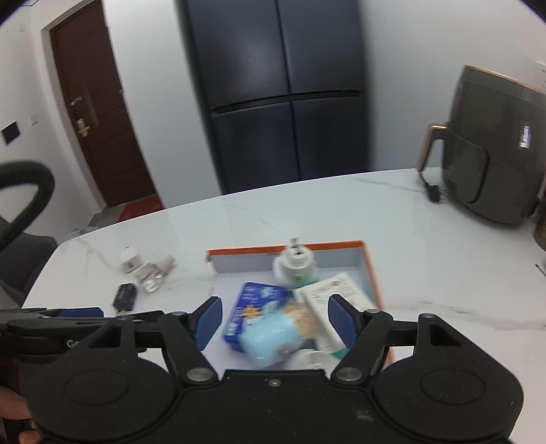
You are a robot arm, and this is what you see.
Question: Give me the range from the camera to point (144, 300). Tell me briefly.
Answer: Roughly 0.376 meters.

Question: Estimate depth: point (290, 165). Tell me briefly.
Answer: Close to 1.347 meters.

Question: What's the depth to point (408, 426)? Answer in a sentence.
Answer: I'd estimate 0.036 meters.

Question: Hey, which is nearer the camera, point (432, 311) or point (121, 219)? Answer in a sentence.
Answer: Point (432, 311) is nearer the lens.

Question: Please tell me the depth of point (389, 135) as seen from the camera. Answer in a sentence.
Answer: The depth is 1.114 meters.

